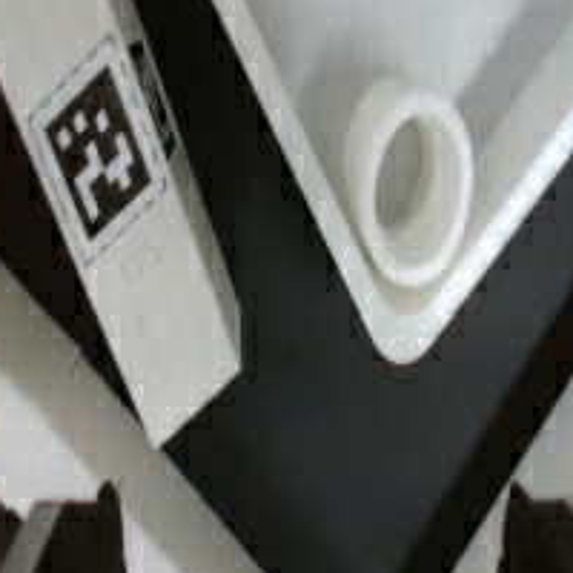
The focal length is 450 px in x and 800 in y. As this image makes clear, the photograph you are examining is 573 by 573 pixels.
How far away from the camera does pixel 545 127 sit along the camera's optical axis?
0.458 ft

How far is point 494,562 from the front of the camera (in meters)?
0.18

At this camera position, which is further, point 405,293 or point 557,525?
point 405,293

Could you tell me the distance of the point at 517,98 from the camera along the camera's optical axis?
15.9cm

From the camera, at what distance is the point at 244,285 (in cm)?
16.1

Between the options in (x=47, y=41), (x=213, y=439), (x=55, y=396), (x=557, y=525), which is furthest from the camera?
(x=213, y=439)

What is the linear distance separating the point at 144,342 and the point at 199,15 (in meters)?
0.06

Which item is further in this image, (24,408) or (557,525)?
(24,408)

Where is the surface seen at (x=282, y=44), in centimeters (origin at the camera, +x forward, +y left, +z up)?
(14.6, 0.1, 4.4)

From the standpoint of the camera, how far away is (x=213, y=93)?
149 millimetres

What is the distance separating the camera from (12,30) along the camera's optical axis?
11.4 cm

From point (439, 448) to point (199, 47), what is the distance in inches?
4.97

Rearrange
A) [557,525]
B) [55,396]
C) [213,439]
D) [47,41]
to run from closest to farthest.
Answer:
1. [557,525]
2. [47,41]
3. [55,396]
4. [213,439]

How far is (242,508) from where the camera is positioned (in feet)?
0.58

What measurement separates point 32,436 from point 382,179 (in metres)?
0.12

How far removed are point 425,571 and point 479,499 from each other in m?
0.03

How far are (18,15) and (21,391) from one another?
0.06 metres

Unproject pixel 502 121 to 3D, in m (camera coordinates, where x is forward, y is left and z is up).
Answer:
(0.159, -0.076, 0.032)

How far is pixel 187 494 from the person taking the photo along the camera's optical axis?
16.6 cm

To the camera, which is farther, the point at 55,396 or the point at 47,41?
the point at 55,396

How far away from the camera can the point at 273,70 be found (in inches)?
4.81

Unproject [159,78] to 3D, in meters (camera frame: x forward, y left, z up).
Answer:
(0.145, 0.041, 0.037)

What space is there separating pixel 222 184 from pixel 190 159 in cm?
1.1
